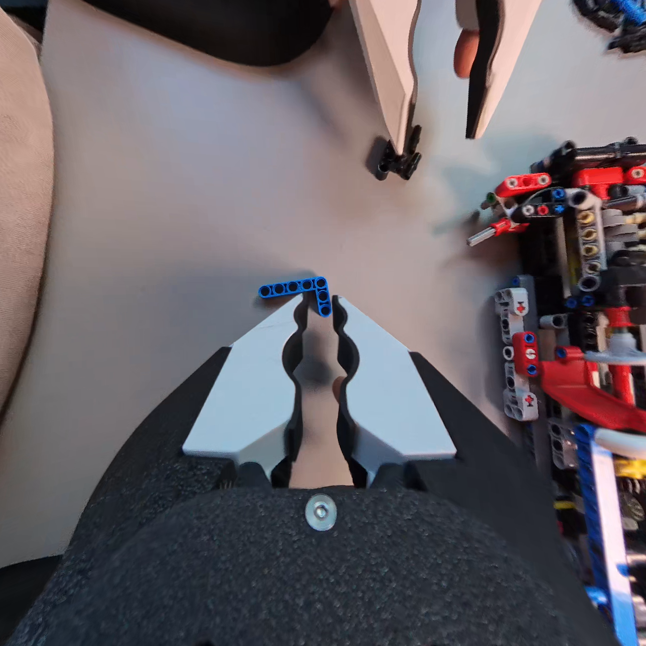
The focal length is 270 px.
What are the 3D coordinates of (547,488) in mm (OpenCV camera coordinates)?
(118, 87, 143)

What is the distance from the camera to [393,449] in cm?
6.4

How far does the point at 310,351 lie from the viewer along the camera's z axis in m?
0.16

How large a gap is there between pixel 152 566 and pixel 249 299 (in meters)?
0.13

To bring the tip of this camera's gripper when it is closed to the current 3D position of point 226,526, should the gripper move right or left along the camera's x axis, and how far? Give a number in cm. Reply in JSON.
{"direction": "left", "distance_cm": 1.7}

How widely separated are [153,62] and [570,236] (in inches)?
10.33

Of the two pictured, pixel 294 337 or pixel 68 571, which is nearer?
pixel 68 571

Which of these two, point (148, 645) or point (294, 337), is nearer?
point (148, 645)

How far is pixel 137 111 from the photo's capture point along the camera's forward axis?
0.17 metres

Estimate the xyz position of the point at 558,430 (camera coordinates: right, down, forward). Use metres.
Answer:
(0.124, 0.057, 0.143)

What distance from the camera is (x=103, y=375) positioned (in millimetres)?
157

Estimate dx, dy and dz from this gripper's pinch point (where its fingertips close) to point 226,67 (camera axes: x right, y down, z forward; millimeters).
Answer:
(-60, -145, 16)

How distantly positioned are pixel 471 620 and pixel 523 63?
26.5 centimetres

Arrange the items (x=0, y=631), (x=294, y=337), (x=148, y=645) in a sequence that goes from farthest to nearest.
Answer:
(x=0, y=631) → (x=294, y=337) → (x=148, y=645)

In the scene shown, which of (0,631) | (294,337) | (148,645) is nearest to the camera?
(148,645)

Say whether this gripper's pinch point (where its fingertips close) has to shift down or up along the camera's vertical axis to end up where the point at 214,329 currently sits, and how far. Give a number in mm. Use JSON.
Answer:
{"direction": "down", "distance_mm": 18}

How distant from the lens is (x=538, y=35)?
0.17m

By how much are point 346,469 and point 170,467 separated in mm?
118

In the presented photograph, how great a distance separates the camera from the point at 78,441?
15.5cm

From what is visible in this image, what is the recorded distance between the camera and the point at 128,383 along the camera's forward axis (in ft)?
0.52

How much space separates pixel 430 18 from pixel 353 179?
116 millimetres

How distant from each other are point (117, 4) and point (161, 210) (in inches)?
4.91

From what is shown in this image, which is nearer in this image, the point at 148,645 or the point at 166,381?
the point at 148,645

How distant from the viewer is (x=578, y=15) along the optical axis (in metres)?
0.17

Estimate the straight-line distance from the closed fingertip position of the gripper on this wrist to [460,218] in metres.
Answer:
0.10

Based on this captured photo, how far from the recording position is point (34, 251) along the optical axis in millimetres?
153

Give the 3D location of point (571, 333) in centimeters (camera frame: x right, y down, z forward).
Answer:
(12.7, 0.5, 13.9)
